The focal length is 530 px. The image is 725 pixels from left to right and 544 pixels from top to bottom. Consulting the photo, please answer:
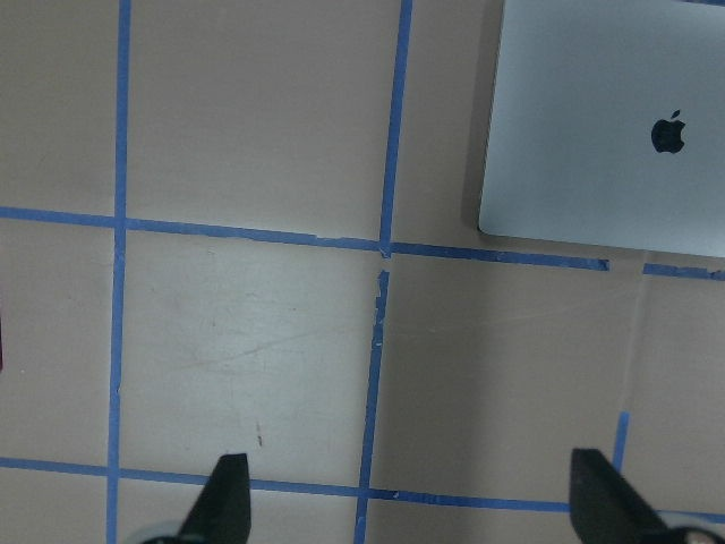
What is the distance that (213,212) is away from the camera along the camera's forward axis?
18.56 inches

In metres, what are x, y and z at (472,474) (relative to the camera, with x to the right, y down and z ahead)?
(0.103, 0.192, 0.505)

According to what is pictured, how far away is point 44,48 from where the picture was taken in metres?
0.452

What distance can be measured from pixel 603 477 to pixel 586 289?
1.255ft

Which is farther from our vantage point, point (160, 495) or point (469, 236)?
point (160, 495)

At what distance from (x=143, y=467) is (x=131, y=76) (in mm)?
361

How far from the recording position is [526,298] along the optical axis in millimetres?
481

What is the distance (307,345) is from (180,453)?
163 millimetres

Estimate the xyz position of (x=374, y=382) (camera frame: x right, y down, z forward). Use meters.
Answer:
(0.008, 0.101, 0.492)

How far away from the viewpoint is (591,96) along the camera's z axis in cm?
45.0

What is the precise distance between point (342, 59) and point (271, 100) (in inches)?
2.80

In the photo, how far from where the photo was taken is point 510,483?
1.659 feet

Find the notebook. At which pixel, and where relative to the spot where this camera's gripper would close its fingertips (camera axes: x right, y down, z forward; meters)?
[599, 125], offset (0.190, -0.186, 0.293)

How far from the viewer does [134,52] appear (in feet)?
1.486

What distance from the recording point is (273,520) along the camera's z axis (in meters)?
0.511

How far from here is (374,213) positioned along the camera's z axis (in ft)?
1.545
